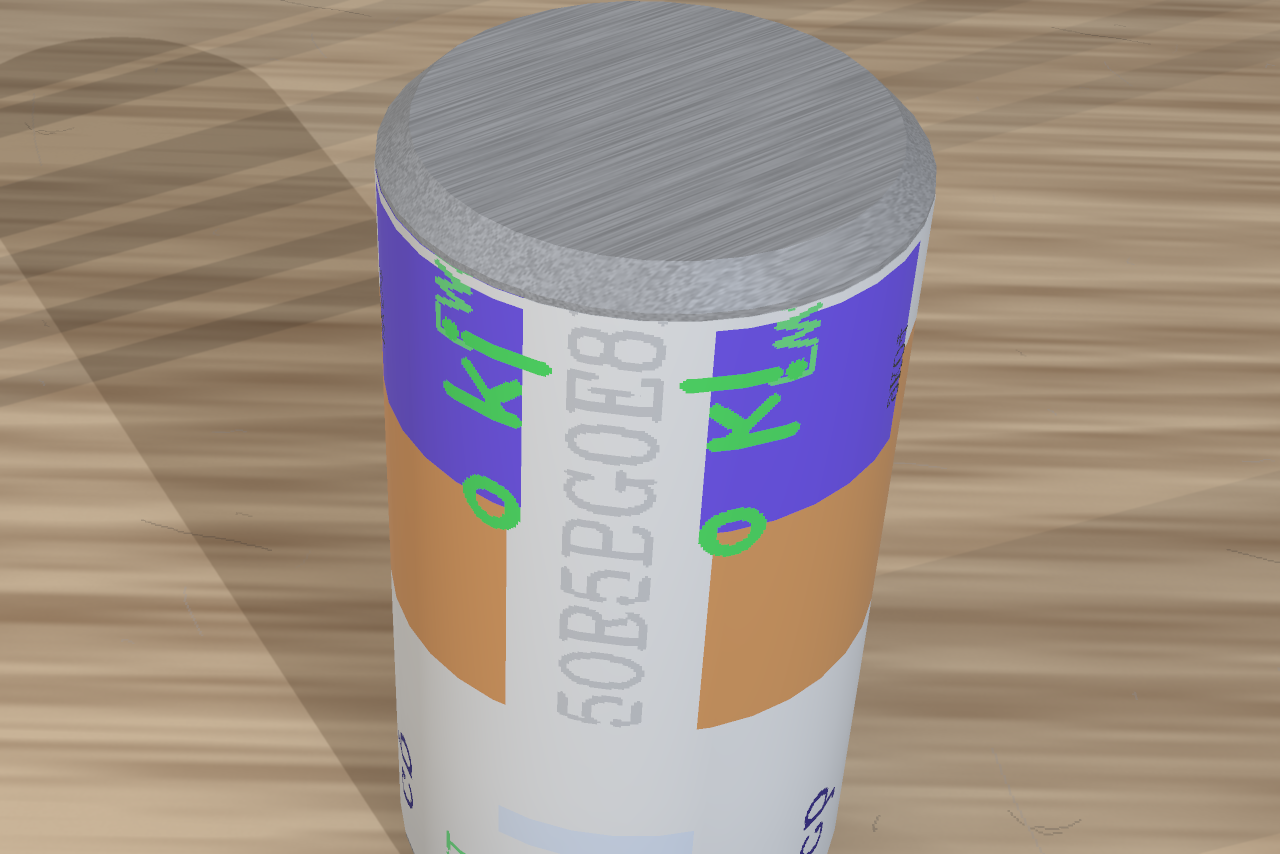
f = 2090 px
which of pixel 155,780 and the can at 639,425 does the camera see from farther away -> Pixel 155,780 sits farther back.
the depth at pixel 765,322? -> I'd say 22.4 cm.
How far is it from pixel 958,771 over to the can at 639,425? -> I'd say 12.4 cm.
Which lies at the greater depth: pixel 958,771 or pixel 632,121? -> pixel 958,771
Need depth of pixel 735,181 from the camera. -> I'd say 23.4 cm.
